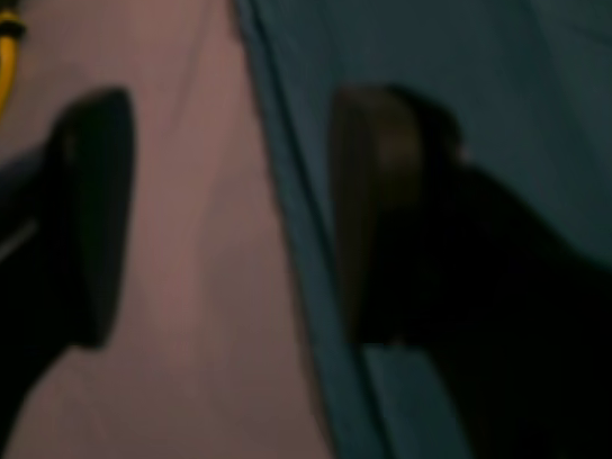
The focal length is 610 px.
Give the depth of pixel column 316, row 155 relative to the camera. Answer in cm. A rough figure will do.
37 centimetres

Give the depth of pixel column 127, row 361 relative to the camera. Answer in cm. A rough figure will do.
40 centimetres

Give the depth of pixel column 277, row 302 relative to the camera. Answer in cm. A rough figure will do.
37 centimetres

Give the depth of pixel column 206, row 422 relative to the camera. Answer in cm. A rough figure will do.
38 centimetres

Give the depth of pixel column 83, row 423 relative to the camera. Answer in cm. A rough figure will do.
41 centimetres

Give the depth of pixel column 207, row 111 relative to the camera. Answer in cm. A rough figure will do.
40 centimetres

